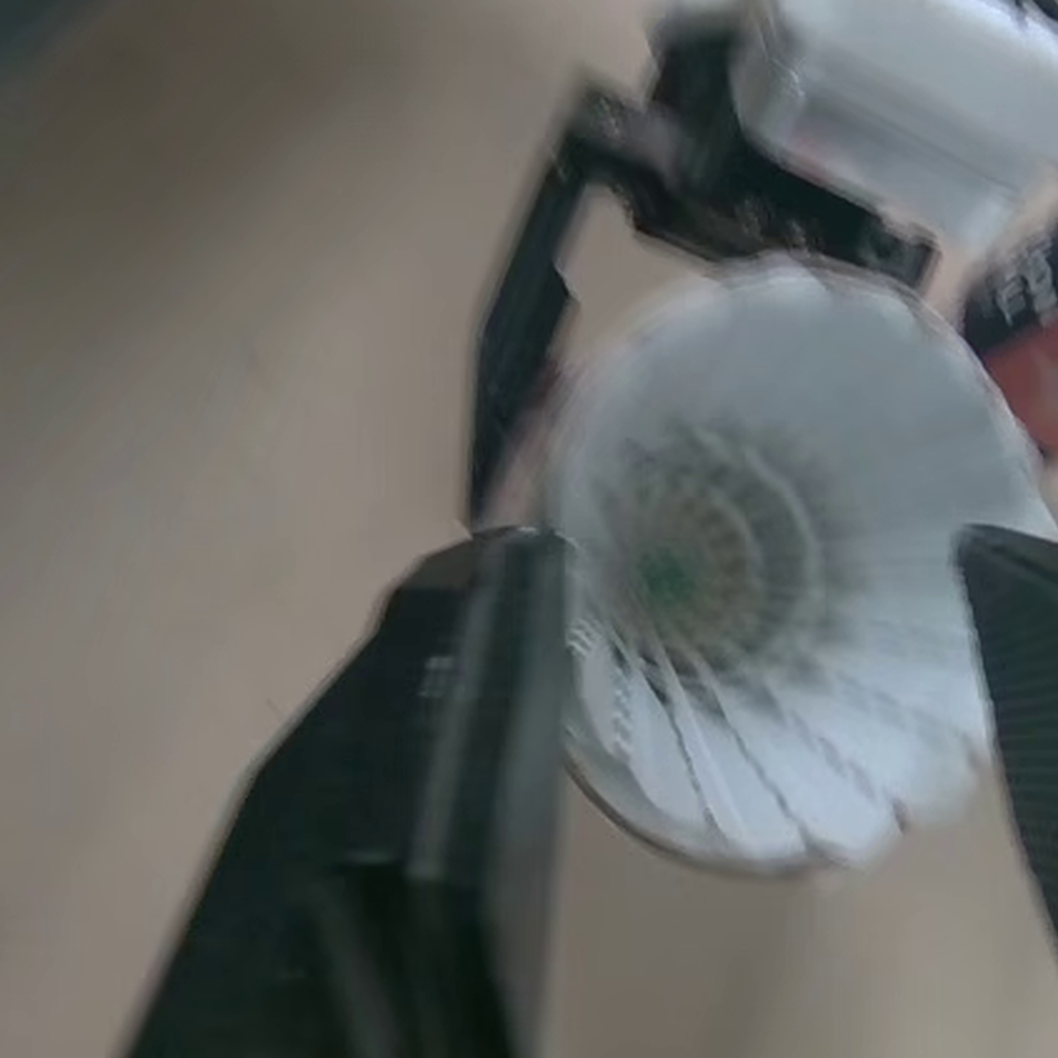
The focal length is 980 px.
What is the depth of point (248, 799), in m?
0.064
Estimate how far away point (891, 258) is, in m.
0.191
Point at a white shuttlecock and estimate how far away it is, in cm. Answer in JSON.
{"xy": [774, 463], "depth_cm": 14.1}
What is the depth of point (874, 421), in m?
0.135
